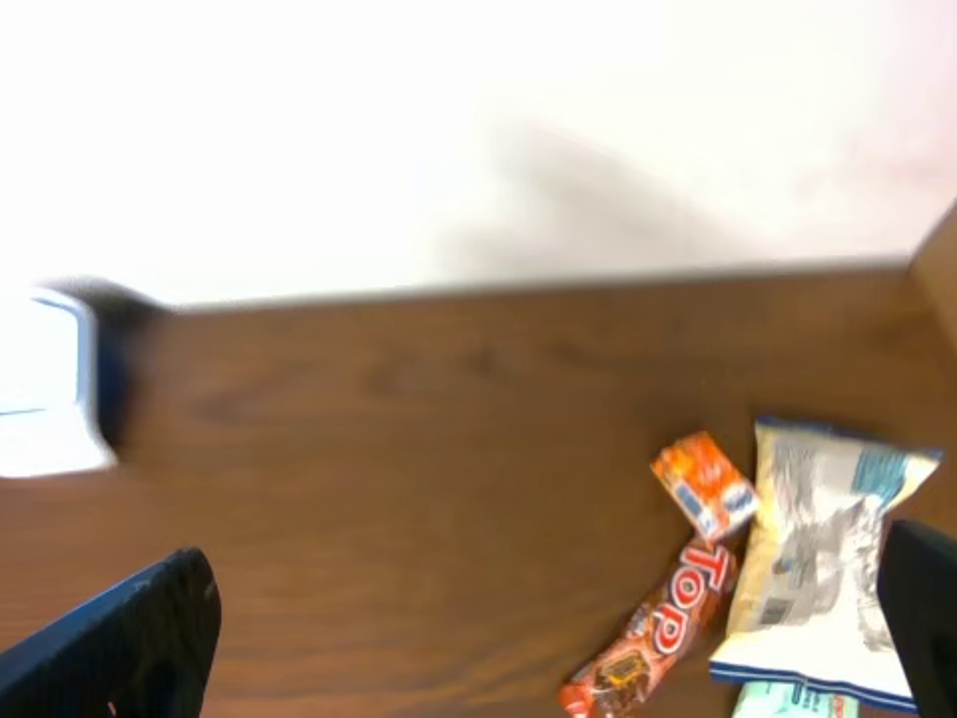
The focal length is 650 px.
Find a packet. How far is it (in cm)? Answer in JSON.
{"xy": [611, 687], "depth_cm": 43.1}
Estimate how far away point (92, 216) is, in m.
0.458
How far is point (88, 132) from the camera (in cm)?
40.3
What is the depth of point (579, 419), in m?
0.548
